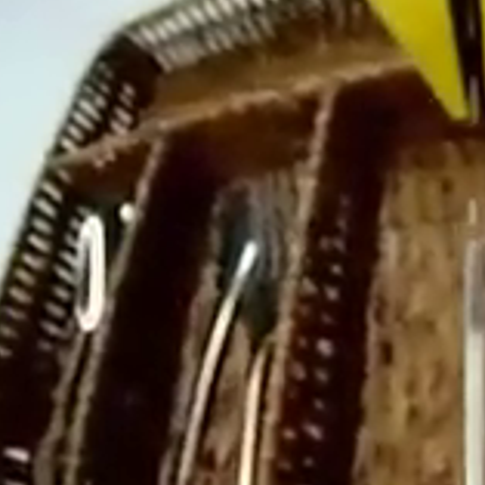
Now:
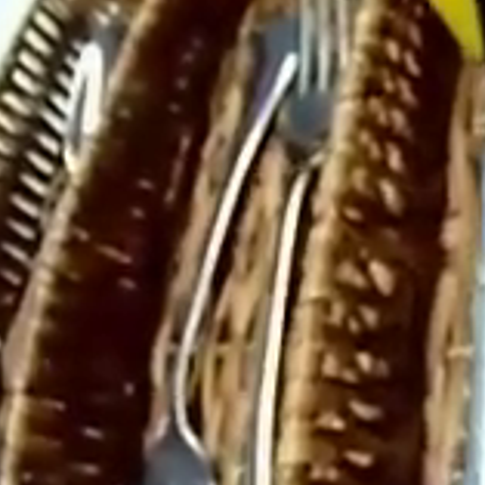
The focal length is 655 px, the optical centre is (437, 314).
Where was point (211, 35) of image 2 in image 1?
[189, 220]
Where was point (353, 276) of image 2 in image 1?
[295, 436]
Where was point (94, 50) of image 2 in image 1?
[95, 223]
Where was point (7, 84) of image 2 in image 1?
[24, 246]
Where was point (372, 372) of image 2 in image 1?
out of view
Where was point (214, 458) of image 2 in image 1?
out of view
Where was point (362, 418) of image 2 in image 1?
out of view
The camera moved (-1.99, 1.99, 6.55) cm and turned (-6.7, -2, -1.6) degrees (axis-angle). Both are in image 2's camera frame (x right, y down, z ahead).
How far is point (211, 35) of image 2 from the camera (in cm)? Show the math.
In image 1: (189, 220)
Lens distortion: too large to triangulate
Depth ≈ 19.6 cm
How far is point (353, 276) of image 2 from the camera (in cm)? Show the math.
In image 1: (295, 436)
Lens distortion: too large to triangulate
Depth ≈ 12.4 cm
